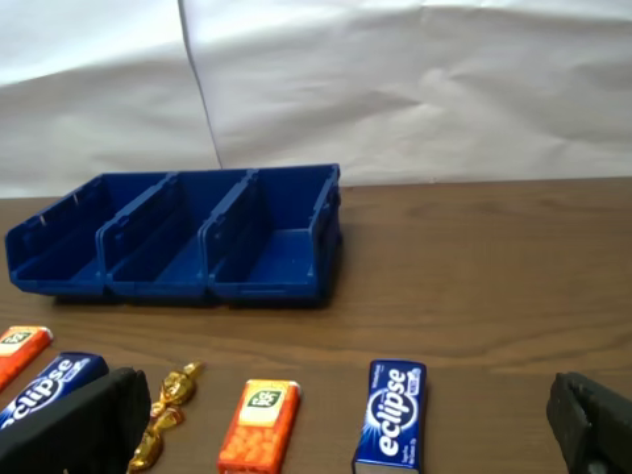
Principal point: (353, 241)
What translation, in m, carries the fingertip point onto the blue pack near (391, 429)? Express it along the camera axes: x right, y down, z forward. (0.022, 0.080, 0.153)
